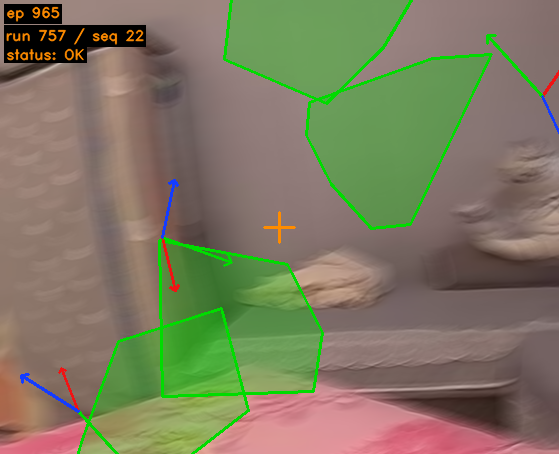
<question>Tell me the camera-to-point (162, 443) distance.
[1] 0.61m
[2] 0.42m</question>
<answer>[1]</answer>
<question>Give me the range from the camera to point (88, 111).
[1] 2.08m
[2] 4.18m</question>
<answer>[1]</answer>
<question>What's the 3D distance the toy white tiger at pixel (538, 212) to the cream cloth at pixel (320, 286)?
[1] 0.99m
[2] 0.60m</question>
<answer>[1]</answer>
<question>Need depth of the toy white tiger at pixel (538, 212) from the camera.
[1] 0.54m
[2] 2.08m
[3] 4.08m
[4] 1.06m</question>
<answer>[2]</answer>
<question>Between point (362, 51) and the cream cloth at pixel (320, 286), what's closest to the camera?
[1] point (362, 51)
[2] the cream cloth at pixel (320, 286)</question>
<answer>[2]</answer>
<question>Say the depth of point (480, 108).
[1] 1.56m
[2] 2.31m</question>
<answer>[2]</answer>
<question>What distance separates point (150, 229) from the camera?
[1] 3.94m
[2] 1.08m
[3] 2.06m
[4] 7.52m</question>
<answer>[3]</answer>
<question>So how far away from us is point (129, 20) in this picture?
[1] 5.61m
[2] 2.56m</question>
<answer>[2]</answer>
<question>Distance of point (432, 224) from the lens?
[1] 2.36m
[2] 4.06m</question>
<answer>[1]</answer>
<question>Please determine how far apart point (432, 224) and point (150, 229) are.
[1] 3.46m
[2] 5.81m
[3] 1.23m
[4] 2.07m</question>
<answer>[3]</answer>
